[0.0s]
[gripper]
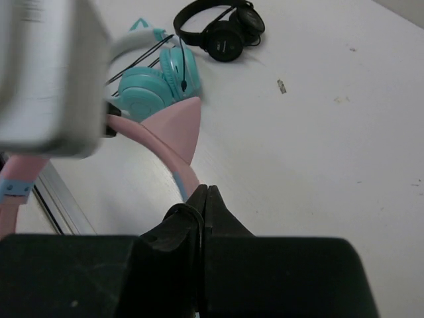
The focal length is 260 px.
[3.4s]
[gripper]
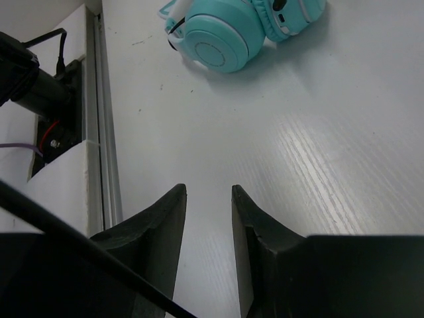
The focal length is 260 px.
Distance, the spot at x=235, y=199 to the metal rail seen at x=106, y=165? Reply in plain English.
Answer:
That's roughly 24.9 cm.
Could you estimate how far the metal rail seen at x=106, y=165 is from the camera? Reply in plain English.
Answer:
It's roughly 32.6 cm from the lens.
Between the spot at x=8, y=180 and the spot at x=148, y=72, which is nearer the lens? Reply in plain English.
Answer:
The nearer one is the spot at x=148, y=72.
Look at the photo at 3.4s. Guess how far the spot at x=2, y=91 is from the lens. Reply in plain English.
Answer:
Close to 33.0 cm.
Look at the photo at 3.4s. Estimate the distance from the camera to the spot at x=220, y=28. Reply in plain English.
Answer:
Close to 22.5 cm.
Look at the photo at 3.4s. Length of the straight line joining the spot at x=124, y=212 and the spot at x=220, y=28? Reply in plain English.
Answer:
approx 20.6 cm
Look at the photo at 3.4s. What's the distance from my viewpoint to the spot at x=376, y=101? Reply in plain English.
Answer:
The camera is 20.1 cm from the spot at x=376, y=101.
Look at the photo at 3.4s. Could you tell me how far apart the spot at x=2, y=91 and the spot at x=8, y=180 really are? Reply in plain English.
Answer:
Close to 16.4 cm.
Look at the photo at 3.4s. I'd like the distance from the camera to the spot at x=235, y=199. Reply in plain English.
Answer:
Somewhere near 12.6 cm.
